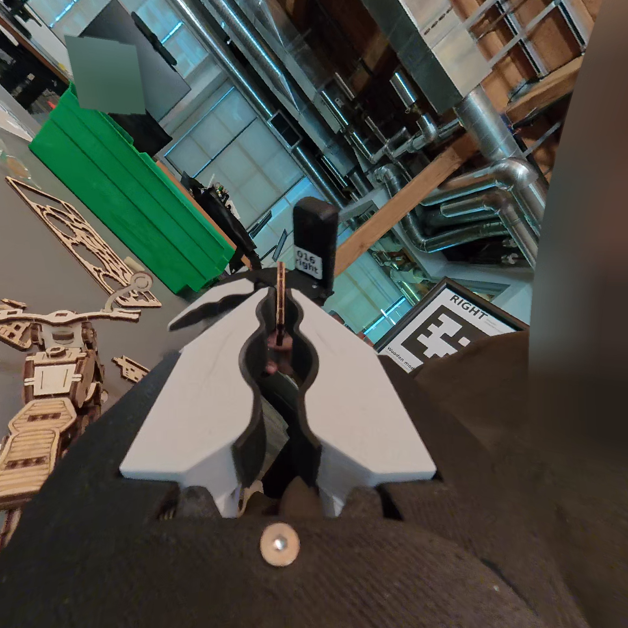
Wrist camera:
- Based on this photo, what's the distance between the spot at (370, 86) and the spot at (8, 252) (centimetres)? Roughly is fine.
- 477cm.
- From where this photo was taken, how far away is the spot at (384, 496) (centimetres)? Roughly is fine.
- 6cm.
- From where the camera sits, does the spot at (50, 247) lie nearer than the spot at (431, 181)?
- Yes.
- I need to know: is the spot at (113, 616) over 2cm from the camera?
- Yes.
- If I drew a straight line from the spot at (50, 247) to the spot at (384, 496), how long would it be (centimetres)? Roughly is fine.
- 33cm.
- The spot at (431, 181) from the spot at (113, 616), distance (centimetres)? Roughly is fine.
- 334cm.
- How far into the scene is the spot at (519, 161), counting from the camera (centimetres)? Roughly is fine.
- 235cm.
